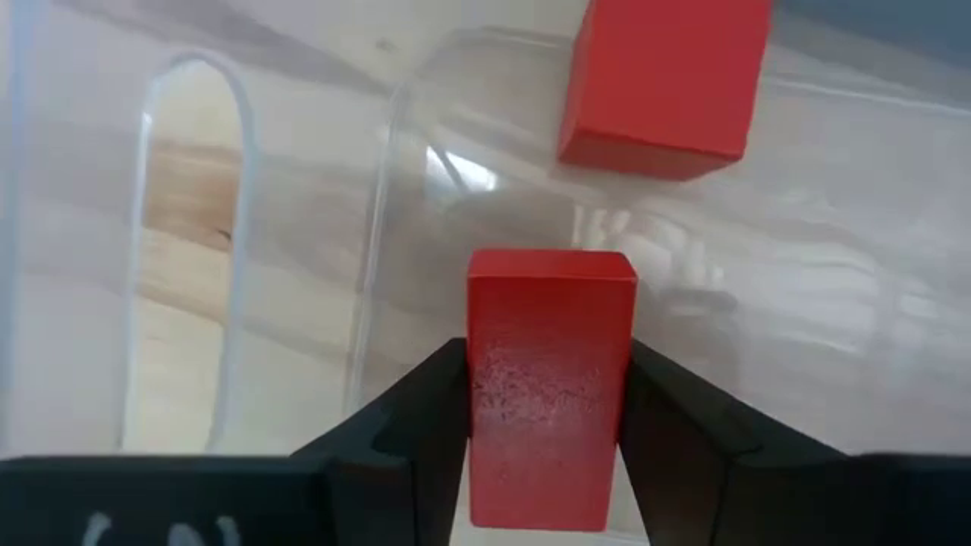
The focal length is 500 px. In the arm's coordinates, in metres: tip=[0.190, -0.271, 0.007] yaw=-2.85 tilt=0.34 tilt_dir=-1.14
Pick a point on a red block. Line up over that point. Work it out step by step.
Red block: pixel (549, 381)
Where the gripper would land: (540, 359)
Offset right in the image ≈ 0.001 m
Offset up in the image ≈ -0.001 m
Image right, in the arm's axes = (cos(yaw), sin(yaw)) = (cos(-2.85), sin(-2.85)) = (-0.958, -0.287)
Image up, in the arm's axes = (-sin(yaw), cos(yaw)) = (0.287, -0.958)
Move = offset right · image right + offset up · image up = 0.001 · (-0.958, -0.287) + (-0.001) · (0.287, -0.958) = (-0.001, 0.001) m
Goal = tip + move = (0.190, -0.271) + (-0.001, 0.001) = (0.189, -0.270) m
Distance to move = √((-0.001)² + 0.001²) = 0.001 m
Lined up before the move (within 0.02 m)? 0.001 < 0.02, so yes
